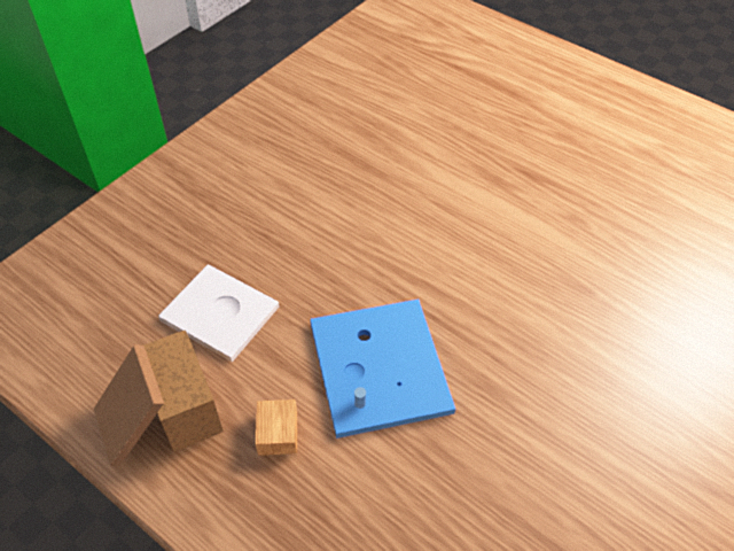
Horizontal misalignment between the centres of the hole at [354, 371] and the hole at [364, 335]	0.04 meters
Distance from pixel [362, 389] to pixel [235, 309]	0.17 meters
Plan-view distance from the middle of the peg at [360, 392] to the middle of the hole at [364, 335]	0.08 meters
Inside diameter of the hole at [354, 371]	0.02 meters
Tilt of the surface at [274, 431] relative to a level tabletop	0°
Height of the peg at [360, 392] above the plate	0.02 meters
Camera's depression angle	52°
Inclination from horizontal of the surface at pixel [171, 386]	0°
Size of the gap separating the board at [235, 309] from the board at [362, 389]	0.04 meters
